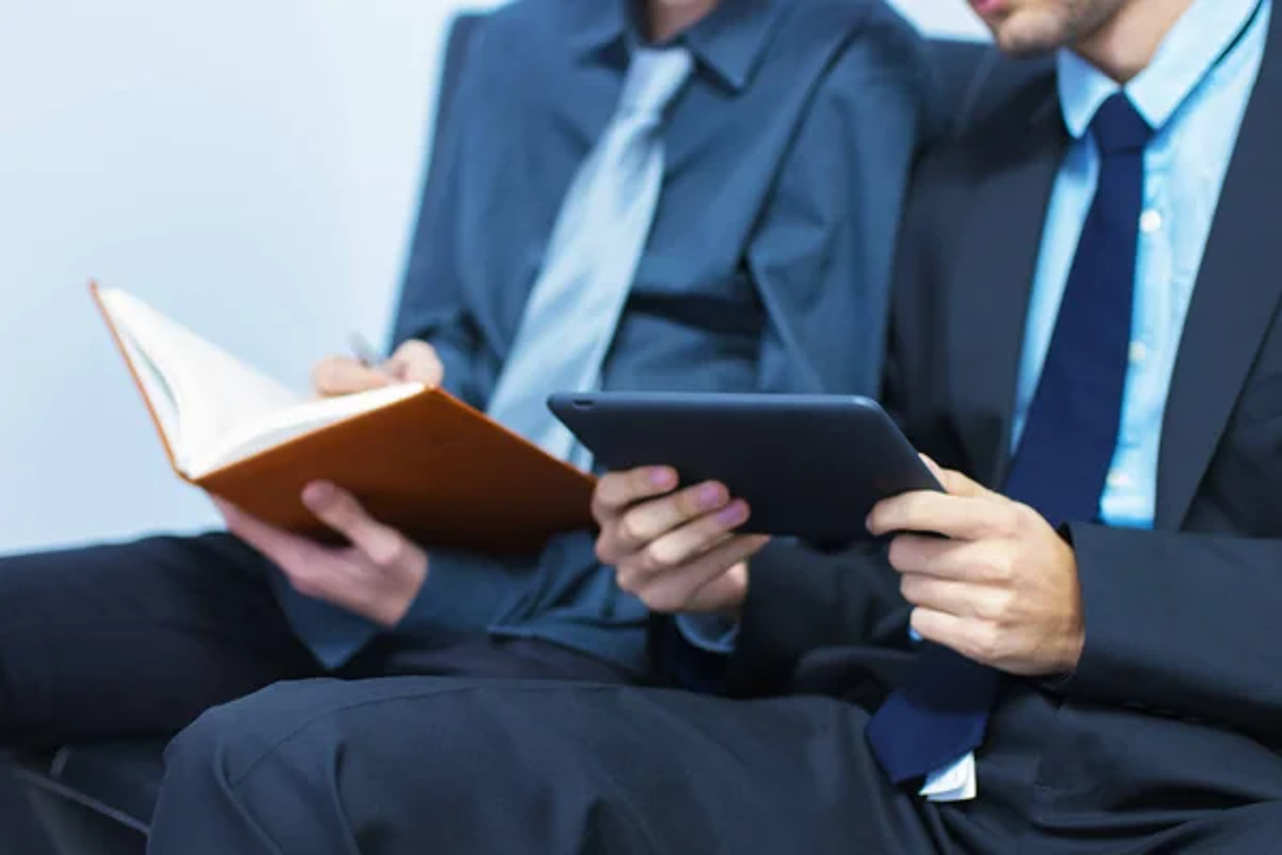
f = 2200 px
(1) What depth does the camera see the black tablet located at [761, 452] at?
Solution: 1.22m
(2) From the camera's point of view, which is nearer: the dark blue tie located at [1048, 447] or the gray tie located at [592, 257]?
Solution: the dark blue tie
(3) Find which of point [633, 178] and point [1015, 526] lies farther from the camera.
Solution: point [633, 178]
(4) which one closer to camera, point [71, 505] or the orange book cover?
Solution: the orange book cover
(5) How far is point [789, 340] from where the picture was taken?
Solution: 1.51m
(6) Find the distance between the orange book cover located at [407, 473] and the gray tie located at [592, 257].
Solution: 0.30m
